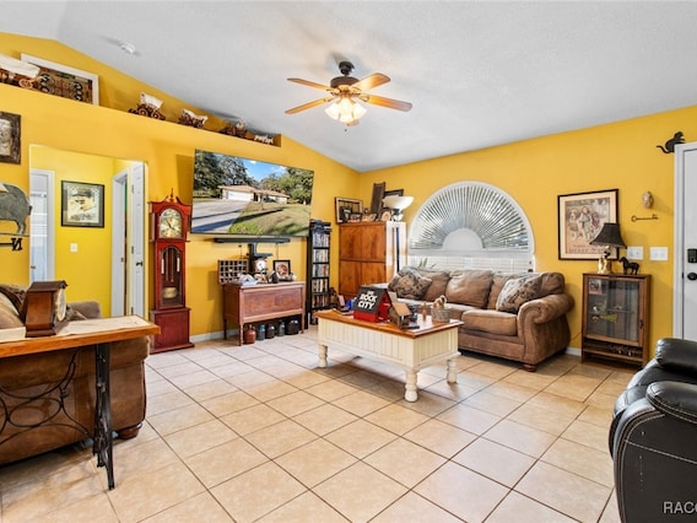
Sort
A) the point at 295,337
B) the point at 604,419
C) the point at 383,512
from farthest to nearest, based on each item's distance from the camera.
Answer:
1. the point at 295,337
2. the point at 604,419
3. the point at 383,512

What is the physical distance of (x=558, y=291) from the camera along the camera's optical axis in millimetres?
3994

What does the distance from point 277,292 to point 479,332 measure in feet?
8.55

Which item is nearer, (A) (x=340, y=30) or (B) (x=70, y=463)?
(B) (x=70, y=463)

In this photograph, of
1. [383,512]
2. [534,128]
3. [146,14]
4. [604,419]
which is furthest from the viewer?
[534,128]

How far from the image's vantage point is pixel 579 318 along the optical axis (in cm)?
405

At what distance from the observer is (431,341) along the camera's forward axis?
9.99ft

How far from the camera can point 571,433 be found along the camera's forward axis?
92.1 inches

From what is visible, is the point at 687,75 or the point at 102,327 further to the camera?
the point at 687,75

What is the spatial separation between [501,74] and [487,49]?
1.22ft

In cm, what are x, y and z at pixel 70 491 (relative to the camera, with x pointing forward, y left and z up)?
(186, 137, -114)

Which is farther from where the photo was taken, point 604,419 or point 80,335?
point 604,419

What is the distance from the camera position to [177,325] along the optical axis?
4.43 meters

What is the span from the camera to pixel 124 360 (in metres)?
2.27

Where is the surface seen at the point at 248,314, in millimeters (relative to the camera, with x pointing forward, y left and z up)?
(4677, 1257, -675)

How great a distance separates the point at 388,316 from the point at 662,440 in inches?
88.6

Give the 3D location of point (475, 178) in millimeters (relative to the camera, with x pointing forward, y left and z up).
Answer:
(4936, -1745, 1134)

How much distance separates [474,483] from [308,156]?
4961 millimetres

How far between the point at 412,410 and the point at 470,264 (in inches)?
113

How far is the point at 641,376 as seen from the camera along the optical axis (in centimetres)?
179

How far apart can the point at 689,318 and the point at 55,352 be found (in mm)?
4960

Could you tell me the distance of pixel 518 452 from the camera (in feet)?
7.03

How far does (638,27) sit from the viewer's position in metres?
2.46
